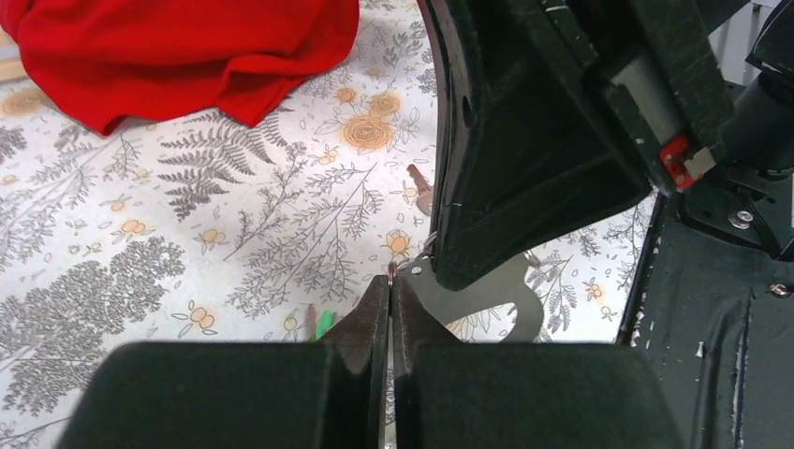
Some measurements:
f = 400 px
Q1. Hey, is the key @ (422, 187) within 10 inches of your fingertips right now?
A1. yes

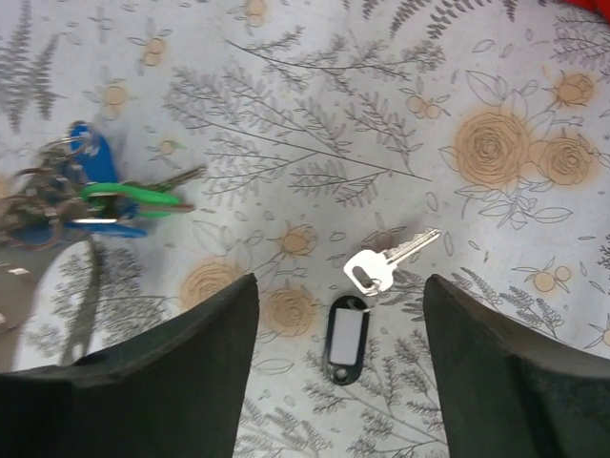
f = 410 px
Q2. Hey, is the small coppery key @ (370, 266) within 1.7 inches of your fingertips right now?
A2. no

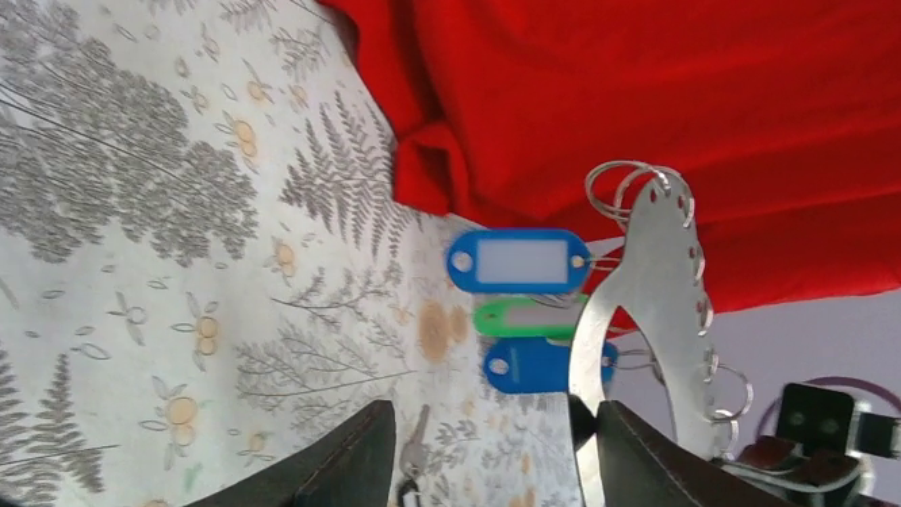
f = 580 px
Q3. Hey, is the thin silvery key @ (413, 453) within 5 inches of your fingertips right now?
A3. no

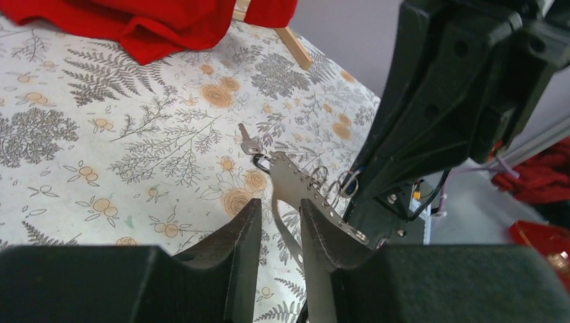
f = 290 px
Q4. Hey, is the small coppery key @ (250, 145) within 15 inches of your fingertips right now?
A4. yes

